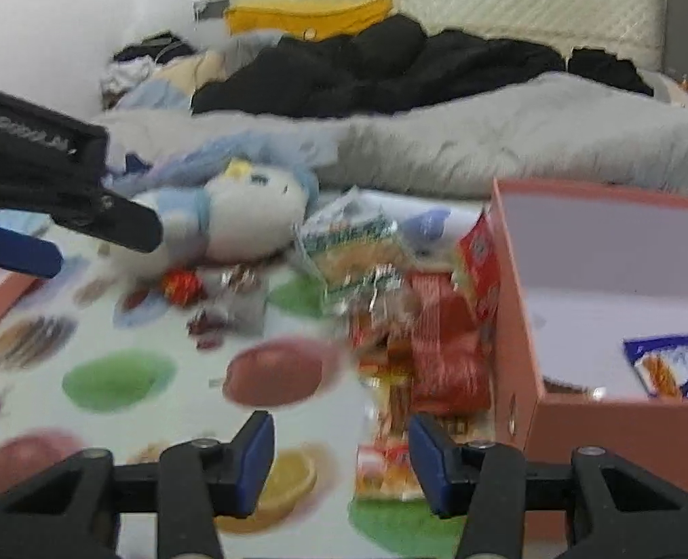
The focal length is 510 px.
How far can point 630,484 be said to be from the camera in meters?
0.073

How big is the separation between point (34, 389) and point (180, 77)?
1244 millimetres

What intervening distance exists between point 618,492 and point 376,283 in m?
0.371

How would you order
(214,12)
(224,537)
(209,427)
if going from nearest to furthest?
(224,537) → (209,427) → (214,12)

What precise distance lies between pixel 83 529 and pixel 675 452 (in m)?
0.250

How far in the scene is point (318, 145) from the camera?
0.597 meters

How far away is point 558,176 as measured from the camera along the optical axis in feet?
2.154

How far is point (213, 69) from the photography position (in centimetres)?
143.1

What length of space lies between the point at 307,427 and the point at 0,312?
1.321 ft

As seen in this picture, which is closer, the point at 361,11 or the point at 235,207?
the point at 235,207

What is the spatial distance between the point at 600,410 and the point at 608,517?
15.5cm

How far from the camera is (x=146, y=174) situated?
56.5 centimetres

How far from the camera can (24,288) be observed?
0.533m

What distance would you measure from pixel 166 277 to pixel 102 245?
0.187 m

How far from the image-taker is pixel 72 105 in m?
1.614

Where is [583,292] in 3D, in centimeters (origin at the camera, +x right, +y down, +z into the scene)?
(25.1, 1.2, 48.6)

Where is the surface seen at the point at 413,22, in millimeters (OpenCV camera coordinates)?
(147, -547, 967)

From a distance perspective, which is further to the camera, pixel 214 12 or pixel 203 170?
pixel 214 12

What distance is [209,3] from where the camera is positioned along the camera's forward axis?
1932 mm

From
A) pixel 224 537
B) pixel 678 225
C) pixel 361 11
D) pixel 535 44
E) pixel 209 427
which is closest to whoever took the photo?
pixel 224 537

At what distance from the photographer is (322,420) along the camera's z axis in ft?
1.180

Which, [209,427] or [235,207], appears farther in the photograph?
[235,207]

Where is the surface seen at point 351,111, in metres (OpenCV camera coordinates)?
(0.013, -0.276, 0.797)
